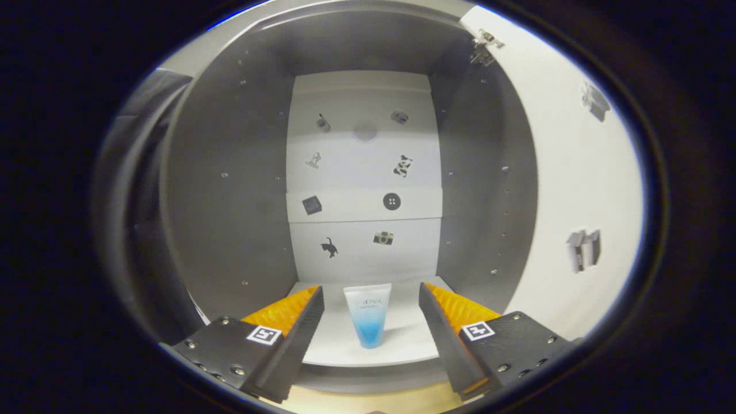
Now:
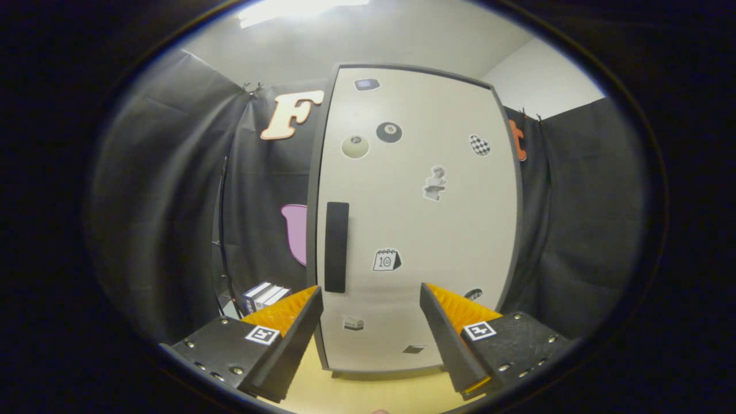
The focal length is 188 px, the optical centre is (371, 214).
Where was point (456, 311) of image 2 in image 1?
on the gripper
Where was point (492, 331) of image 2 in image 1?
on the gripper
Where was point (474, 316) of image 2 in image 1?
on the gripper
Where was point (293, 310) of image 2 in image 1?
on the gripper
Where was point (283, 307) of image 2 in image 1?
on the gripper
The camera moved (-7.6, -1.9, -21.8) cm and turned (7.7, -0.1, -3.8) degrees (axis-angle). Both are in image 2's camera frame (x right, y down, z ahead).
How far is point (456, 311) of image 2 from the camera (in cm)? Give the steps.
In image 1: it moves with the camera, so can't triangulate
Depth by eye ≈ 9.8 cm
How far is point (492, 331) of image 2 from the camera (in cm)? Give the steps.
In image 1: it moves with the camera, so can't triangulate
Depth by eye ≈ 6.1 cm
